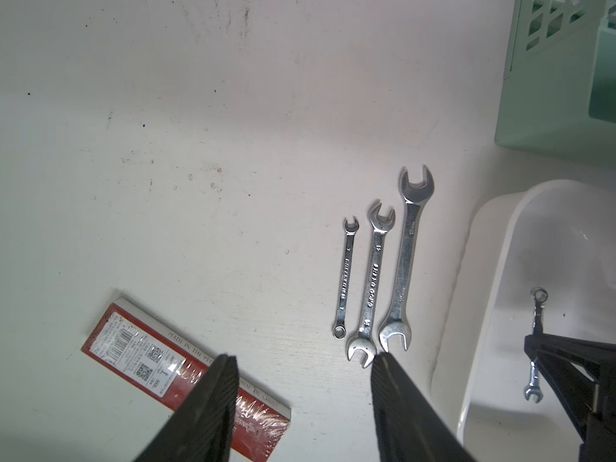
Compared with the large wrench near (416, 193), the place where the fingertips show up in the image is lower.
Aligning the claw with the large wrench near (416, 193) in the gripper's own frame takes 11 centimeters right and 3 centimeters down.
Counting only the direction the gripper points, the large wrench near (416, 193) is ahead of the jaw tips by 20 centimeters.
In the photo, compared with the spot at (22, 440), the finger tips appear higher.
